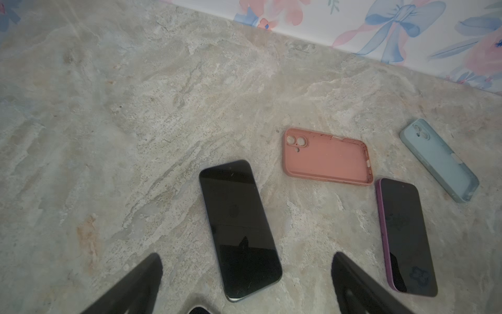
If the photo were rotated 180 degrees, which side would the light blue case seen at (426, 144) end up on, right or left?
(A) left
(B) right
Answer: (A) left
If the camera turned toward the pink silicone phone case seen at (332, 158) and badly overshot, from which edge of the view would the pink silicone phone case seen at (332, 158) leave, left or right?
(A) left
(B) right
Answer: (A) left
